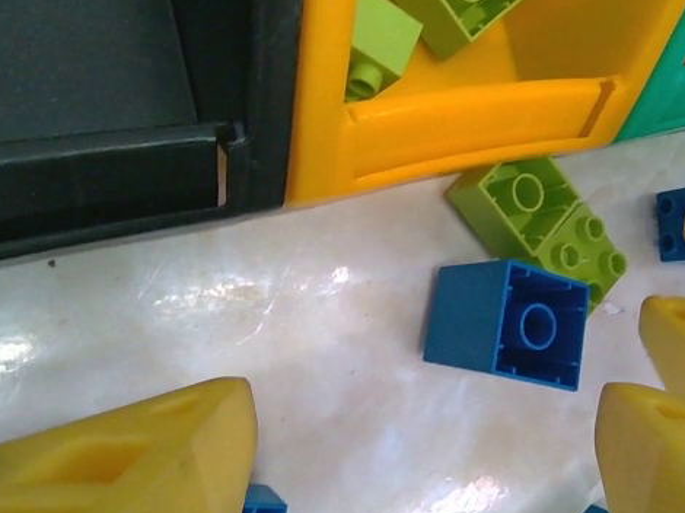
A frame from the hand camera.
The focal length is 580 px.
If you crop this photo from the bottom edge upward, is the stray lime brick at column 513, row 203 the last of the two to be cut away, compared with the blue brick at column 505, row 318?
yes
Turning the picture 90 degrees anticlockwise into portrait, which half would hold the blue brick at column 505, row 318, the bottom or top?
top
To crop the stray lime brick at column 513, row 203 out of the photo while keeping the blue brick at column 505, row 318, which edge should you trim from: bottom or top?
top
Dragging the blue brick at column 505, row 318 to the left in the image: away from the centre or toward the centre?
toward the centre
